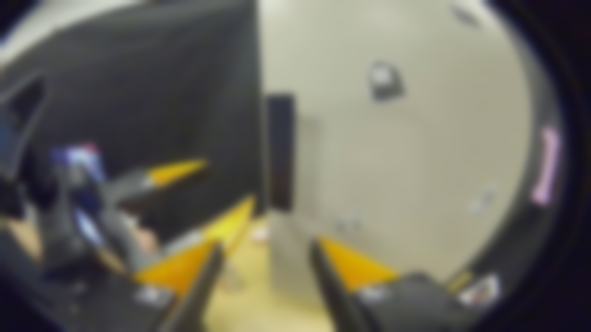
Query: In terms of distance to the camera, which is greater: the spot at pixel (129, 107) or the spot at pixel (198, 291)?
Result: spot at pixel (129, 107)
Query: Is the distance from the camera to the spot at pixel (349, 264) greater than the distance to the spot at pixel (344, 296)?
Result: yes
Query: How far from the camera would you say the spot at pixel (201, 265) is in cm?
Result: 9.4
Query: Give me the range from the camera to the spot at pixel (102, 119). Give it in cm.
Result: 47.3
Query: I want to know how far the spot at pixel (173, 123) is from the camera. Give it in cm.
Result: 56.6
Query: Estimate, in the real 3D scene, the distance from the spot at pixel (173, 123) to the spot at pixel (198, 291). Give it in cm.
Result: 65.6
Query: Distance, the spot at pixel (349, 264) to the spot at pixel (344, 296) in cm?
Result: 3.5
